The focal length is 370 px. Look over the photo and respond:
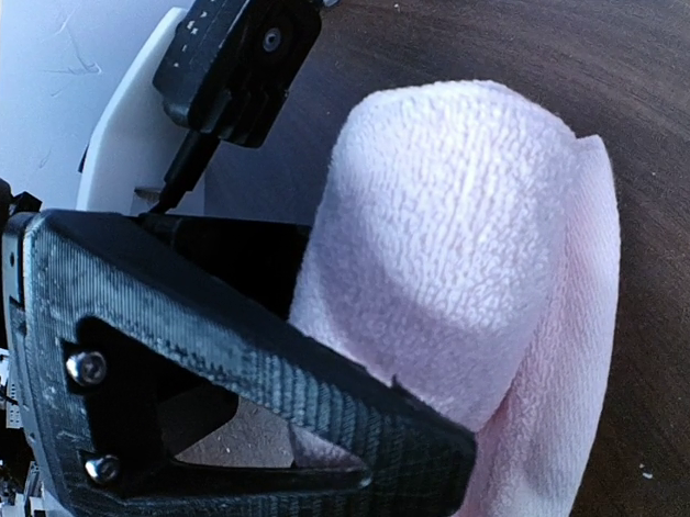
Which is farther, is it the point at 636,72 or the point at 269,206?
the point at 269,206

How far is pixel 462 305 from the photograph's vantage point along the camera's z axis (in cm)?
5.8

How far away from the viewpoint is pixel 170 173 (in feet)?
0.377

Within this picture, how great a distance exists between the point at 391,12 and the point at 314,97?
71 mm

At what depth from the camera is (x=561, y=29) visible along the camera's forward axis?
0.375ft

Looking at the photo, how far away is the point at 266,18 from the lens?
0.304 ft

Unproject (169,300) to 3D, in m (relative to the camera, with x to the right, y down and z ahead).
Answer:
(-0.023, 0.005, 0.045)

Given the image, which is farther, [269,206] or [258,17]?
[269,206]

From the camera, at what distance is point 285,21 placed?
99mm

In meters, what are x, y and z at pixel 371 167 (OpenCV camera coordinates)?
(0.005, -0.016, 0.065)

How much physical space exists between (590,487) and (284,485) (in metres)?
0.082

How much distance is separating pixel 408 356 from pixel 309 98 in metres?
0.189

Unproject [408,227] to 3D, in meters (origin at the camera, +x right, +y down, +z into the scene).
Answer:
(0.010, -0.005, 0.061)

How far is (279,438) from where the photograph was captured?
150 mm

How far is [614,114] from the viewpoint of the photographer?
0.310ft

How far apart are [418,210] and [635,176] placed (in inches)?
3.22

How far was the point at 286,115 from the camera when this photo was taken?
0.723 ft

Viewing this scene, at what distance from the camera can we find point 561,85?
0.110 meters

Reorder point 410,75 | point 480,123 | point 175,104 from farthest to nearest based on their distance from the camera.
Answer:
point 410,75 > point 175,104 > point 480,123

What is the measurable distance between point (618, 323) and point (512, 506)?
5.5 cm

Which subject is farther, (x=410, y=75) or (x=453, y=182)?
(x=410, y=75)

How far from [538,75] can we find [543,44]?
0.059 ft

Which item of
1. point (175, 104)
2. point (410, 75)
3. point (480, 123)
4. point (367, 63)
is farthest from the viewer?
point (367, 63)
